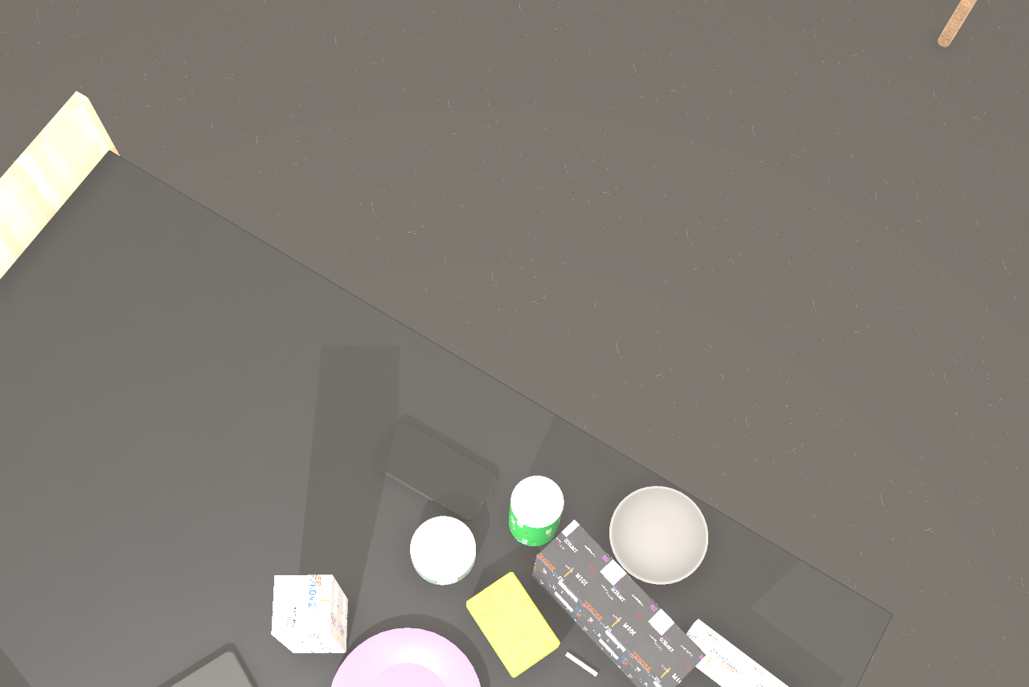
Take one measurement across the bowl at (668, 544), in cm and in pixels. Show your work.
True size ≈ 12.8 cm
Opposite edges: (623, 499), (694, 570)
Size in the image = √((694 - 623)² + (570 - 499)²) = 100 px
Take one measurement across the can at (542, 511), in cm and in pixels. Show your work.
True size ≈ 6.4 cm
Opposite edges: (509, 508), (561, 513)
Size in the image = √((561 - 509)² + (513 - 508)²) = 52 px
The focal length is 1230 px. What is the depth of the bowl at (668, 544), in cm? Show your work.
Distance from the camera = focal length × true size / size in the image = 1230 × 12.8 / 100 = 157.4 cm
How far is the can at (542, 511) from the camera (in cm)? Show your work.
Distance from the camera = focal length × true size / size in the image = 1230 × 6.4 / 52 = 151.4 cm
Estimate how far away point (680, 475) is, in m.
2.374
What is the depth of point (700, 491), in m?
2.364
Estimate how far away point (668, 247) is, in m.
2.543
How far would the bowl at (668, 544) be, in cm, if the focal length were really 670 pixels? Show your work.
Distance from the camera = focal length × true size / size in the image = 670 × 12.8 / 100 = 85.8 cm
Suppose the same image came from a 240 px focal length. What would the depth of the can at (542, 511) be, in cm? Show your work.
Distance from the camera = focal length × true size / size in the image = 240 × 6.4 / 52 = 29.5 cm
